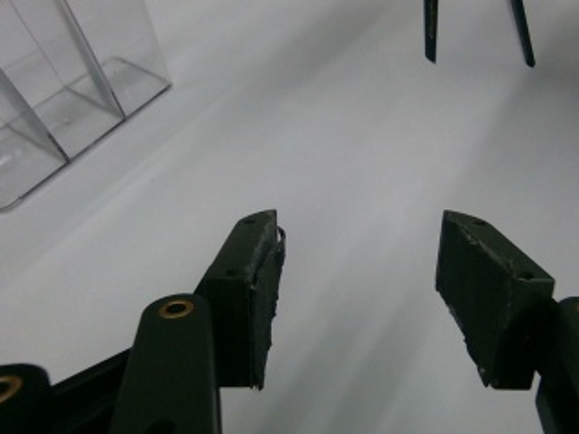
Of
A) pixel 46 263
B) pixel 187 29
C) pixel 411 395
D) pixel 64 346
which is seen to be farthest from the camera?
pixel 187 29

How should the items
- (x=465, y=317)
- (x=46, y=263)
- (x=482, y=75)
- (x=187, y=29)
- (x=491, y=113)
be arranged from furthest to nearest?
(x=187, y=29) → (x=482, y=75) → (x=491, y=113) → (x=46, y=263) → (x=465, y=317)

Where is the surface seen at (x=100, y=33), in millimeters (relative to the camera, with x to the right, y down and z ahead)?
(-98, -96, 213)

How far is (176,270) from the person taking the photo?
0.20 m

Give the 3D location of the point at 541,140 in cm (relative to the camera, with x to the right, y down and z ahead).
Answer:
(15.7, -4.8, 23.0)

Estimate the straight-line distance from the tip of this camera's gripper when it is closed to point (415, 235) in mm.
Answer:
97

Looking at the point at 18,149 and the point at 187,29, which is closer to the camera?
the point at 18,149

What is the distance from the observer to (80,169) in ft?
0.77

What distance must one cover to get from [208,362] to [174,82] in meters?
0.25

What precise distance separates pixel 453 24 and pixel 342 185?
0.614ft

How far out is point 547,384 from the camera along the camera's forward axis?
0.214 feet

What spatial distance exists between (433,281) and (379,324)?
0.04 m

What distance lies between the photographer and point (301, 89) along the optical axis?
264 millimetres

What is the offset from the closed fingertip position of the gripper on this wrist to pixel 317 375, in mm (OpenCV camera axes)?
(-8, 59, 53)

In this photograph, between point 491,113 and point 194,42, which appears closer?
point 491,113

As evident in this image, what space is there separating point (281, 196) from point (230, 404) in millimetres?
105

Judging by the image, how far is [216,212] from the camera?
21.4cm

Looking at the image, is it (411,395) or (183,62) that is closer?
(411,395)

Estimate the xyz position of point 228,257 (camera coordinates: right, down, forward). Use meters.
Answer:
(-0.012, 0.008, 0.081)

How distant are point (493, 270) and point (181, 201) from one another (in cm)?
17.6

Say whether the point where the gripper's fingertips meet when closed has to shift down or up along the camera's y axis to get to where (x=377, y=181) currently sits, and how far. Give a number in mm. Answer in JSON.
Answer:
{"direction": "up", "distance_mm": 27}

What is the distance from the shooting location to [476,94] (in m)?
0.25

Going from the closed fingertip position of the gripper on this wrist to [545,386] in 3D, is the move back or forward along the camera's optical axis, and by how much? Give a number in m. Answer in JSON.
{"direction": "back", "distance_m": 0.046}

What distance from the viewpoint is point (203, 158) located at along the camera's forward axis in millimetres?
235

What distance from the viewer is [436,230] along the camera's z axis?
0.20 meters

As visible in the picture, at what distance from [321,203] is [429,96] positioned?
0.373ft

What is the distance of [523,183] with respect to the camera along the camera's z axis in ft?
0.70
